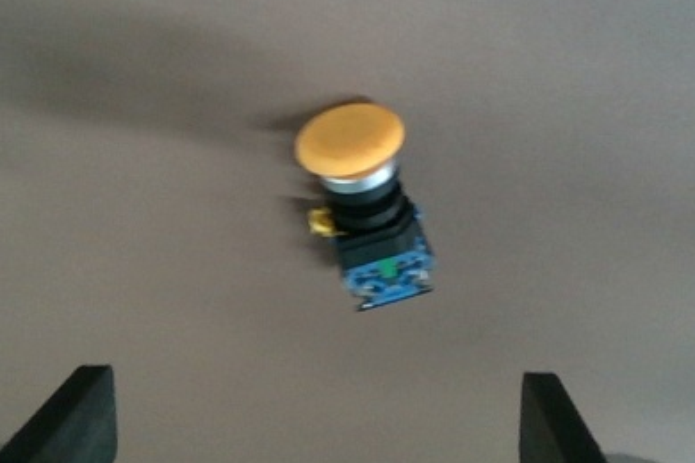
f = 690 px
What's the camera's distance to the button at (360, 205)? In cm, please. Roughly is fine. Use a full sentence. -> The distance between the lens and the button at (360, 205) is 25 cm.
What's the horizontal offset of the button at (360, 205) from the tool tip in this view? In cm, please. Roughly is fine. Use a full sentence. -> Seen from the wrist camera, the button at (360, 205) is offset from the fingertips by 1 cm to the right.
How far above or below the gripper's pointing line is the button at (360, 205) in the wrist camera image? In cm, please. Roughly is fine. Use a full sentence. -> The vertical component of the button at (360, 205)'s offset from the gripper axis, in the wrist image, is 3 cm up.
